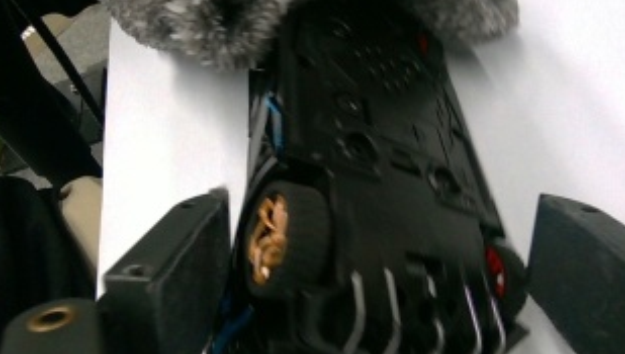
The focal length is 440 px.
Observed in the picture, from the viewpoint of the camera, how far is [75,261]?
0.281m

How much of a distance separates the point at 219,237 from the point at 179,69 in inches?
6.04

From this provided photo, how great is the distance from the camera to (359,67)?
0.105 meters

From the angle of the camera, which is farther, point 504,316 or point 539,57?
point 539,57

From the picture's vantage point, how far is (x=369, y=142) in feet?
0.297

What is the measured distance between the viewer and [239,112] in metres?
0.192

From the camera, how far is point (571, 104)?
0.493 ft

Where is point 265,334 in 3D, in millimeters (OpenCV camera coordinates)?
(-8, 26, 72)

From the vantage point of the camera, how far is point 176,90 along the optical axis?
0.210m

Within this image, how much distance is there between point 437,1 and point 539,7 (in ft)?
0.187

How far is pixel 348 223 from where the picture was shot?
0.284 ft

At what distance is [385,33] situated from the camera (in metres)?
0.134

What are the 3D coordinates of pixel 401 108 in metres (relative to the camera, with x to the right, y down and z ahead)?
(0.021, -0.016, 0.104)

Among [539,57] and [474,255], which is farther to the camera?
[539,57]

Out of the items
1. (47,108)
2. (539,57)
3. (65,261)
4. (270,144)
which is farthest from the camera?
(47,108)

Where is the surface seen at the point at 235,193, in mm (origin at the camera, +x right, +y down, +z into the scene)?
(-29, 6, 170)

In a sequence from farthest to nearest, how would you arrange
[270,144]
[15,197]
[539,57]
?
1. [15,197]
2. [539,57]
3. [270,144]

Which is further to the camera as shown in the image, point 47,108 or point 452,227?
point 47,108

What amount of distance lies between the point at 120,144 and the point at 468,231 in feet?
0.519

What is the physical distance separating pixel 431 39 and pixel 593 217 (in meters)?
0.102

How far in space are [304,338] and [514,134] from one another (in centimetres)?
11.7

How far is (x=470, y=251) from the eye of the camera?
10.1 cm

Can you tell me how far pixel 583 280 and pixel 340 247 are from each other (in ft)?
0.148
